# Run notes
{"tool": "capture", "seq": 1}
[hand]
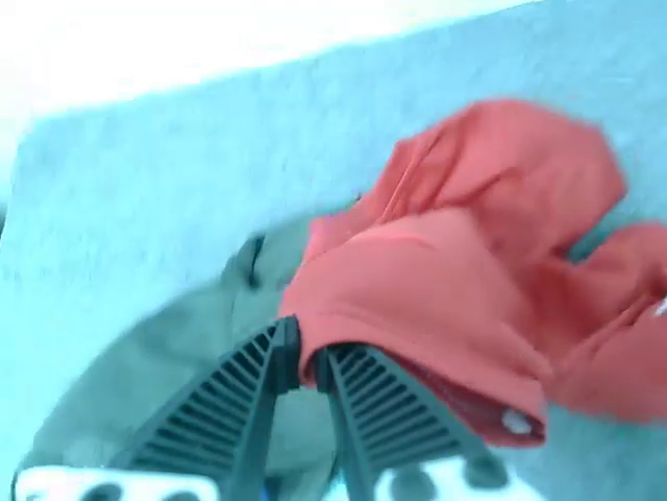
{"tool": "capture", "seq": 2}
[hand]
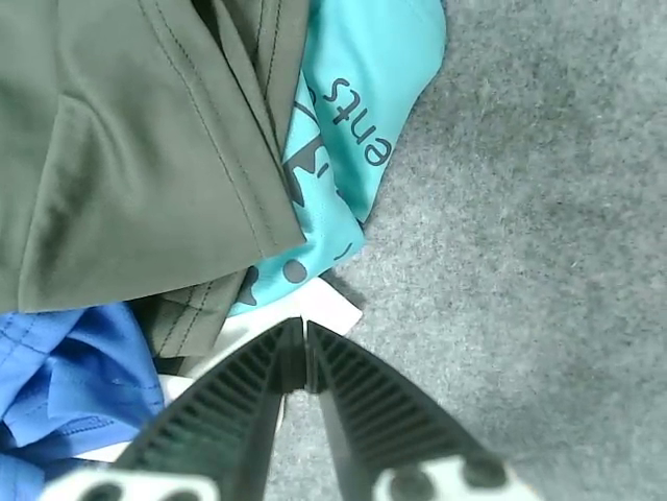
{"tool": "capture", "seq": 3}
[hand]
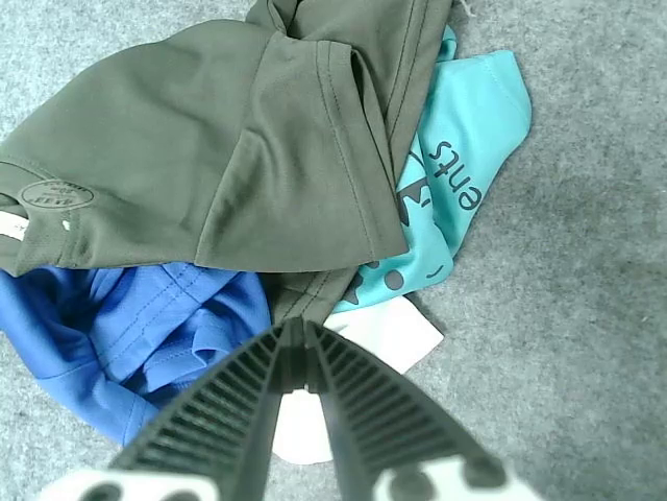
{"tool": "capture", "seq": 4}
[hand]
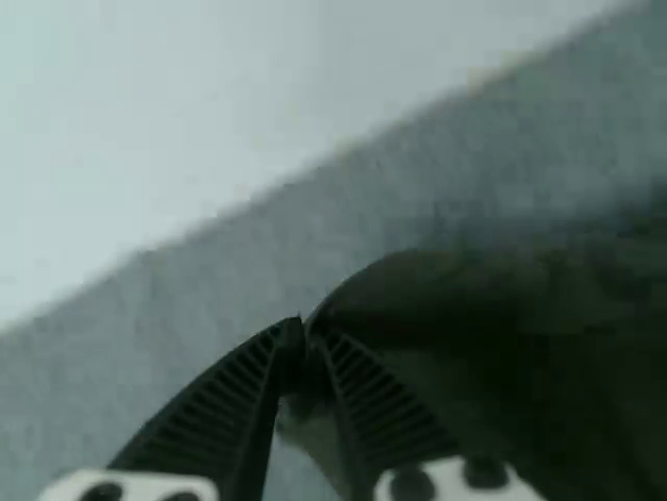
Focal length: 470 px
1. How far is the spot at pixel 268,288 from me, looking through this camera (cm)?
approx. 34cm
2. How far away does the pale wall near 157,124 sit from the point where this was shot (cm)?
approx. 32cm
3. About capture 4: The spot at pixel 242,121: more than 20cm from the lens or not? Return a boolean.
true
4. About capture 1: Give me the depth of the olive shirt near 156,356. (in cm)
approx. 33cm
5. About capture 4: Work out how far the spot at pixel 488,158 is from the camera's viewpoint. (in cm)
approx. 34cm
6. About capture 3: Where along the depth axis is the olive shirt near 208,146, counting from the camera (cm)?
approx. 25cm
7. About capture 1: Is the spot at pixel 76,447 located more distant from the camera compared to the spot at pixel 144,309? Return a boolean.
false
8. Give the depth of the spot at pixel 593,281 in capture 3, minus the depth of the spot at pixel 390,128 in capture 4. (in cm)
-12cm
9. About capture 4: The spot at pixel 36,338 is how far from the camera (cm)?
approx. 38cm
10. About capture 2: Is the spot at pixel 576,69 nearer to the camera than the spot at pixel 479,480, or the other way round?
the spot at pixel 479,480
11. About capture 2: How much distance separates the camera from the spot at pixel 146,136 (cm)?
approx. 18cm
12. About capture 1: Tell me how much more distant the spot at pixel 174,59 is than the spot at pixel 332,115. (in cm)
approx. 7cm
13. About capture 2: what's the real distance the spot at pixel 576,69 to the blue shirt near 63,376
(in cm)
approx. 25cm
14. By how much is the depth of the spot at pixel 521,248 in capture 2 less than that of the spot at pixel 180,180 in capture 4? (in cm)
13cm
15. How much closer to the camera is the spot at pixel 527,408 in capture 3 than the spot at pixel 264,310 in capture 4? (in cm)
7cm
